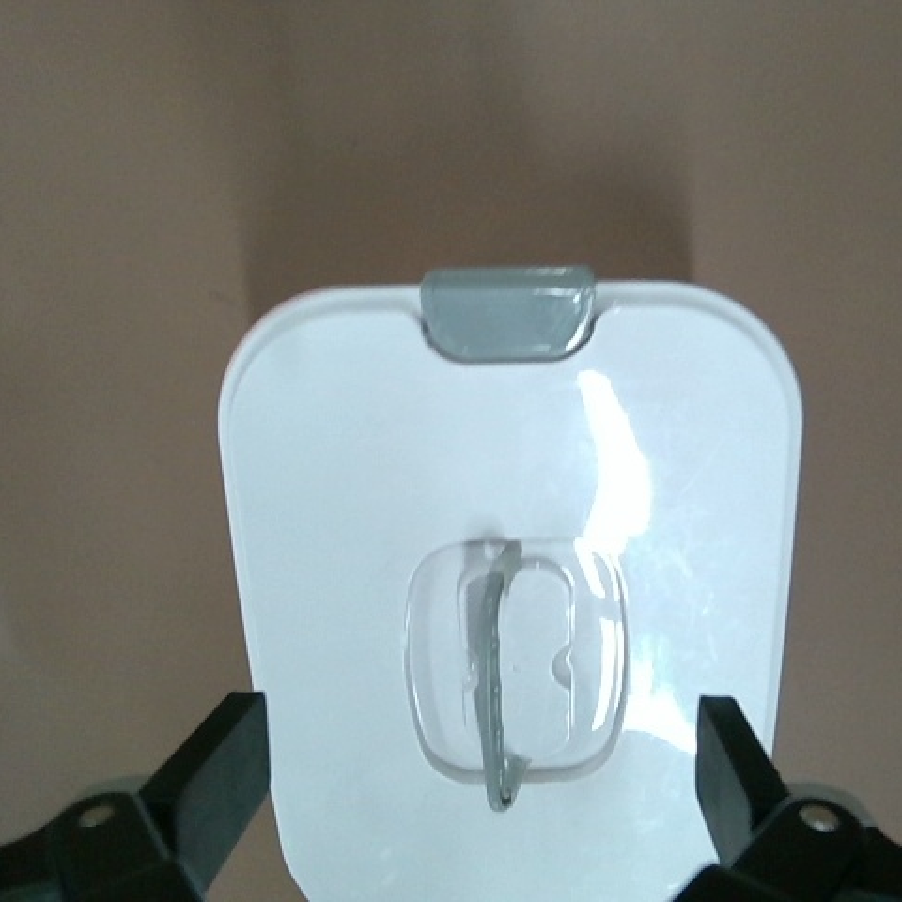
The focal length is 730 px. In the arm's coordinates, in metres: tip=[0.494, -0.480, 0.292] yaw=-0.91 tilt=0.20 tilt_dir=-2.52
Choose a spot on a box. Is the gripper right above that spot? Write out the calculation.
Box: pixel (515, 566)
Spot straight below the gripper: (505, 513)
Gap right in the picture ≈ 0.004 m
Gap up in the picture ≈ -0.024 m
Picture right, in the arm's axes = (cos(yaw), sin(yaw)) = (cos(-0.91), sin(-0.91)) = (0.614, -0.790)
Picture up, in the arm's axes = (-sin(yaw), cos(yaw)) = (0.790, 0.614)
Move = gap right * picture right + gap up * picture up = 0.004 * (0.614, -0.790) + (-0.024) * (0.790, 0.614) = (-0.017, -0.018) m
New position = tip + move = (0.494, -0.480) + (-0.017, -0.018) = (0.477, -0.498) m
Distance to move = sqrt((-0.017)^2 + (-0.018)^2) = 0.025 m
Lined up (within 0.02 m)? 0.025 >= 0.02, so no
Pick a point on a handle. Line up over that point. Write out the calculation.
Handle: pixel (491, 668)
Spot straight below the gripper: (505, 513)
Gap right in the picture ≈ -0.007 m
Gap up in the picture ≈ -0.066 m
Picture right, in the arm's axes = (cos(yaw), sin(yaw)) = (cos(-0.91), sin(-0.91)) = (0.614, -0.790)
Picture up, in the arm's axes = (-sin(yaw), cos(yaw)) = (0.790, 0.614)
Move = gap right * picture right + gap up * picture up = -0.007 * (0.614, -0.790) + (-0.066) * (0.790, 0.614) = (-0.056, -0.035) m
New position = tip + move = (0.494, -0.480) + (-0.056, -0.035) = (0.438, -0.515) m
Distance to move = sqrt((-0.056)^2 + (-0.035)^2) = 0.066 m
Already lined up (within 0.02 m)? 0.066 >= 0.02, so no
